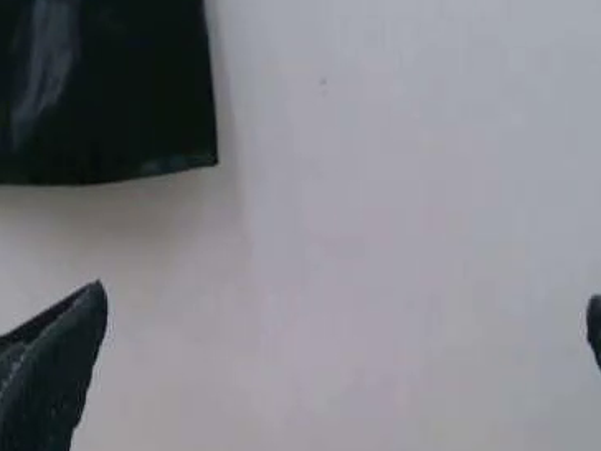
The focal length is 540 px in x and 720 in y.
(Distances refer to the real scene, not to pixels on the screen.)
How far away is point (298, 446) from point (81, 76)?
35.6 cm

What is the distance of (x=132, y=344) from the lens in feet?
1.82

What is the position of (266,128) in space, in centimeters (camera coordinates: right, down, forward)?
(-3.1, -6.4, 48.4)

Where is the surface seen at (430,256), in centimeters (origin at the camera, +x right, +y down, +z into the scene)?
(12.1, 2.3, 51.3)

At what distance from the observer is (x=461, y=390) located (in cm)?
55.5

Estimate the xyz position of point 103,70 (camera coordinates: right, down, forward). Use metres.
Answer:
(-0.160, -0.094, 0.436)

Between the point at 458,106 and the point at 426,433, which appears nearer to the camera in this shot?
the point at 458,106

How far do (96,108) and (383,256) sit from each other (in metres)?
0.27

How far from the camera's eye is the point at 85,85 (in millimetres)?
438

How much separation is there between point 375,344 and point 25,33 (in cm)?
37.8

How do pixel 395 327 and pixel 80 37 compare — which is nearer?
pixel 80 37

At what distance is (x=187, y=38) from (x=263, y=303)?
8.04 inches

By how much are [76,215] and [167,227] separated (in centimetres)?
9.0

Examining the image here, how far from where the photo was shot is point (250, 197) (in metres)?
0.50

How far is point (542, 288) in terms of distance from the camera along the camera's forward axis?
1.704 ft

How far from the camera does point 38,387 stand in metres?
0.08

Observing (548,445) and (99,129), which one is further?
(548,445)

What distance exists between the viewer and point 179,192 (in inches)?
20.01

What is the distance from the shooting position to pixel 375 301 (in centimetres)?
52.9

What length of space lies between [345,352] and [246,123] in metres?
0.20

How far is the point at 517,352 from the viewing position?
0.54 m
